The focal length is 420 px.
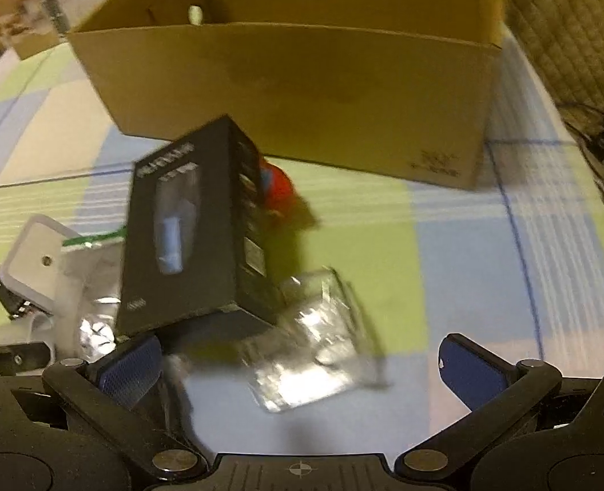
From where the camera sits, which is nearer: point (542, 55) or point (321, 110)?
point (321, 110)

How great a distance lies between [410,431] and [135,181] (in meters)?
0.229

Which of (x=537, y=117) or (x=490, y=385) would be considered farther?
(x=537, y=117)

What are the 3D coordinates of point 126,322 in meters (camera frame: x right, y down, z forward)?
(-0.093, 0.041, 0.211)

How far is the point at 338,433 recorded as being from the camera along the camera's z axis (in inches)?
9.10

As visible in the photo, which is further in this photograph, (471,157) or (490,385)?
(471,157)

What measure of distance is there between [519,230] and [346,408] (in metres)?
0.175

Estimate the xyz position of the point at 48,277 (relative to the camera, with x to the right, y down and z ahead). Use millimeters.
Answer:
(-187, 24, 277)

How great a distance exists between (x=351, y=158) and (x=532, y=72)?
0.783 ft

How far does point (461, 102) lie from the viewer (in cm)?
23.9

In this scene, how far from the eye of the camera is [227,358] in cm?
26.5

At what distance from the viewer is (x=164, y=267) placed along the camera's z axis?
0.706 feet

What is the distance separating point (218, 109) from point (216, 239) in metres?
0.153

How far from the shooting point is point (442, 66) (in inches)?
8.70

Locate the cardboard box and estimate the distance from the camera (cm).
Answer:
(301, 91), 27.6 cm

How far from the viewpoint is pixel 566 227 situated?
0.279m

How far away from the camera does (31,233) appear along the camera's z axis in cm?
27.9

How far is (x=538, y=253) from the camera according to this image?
0.272 meters
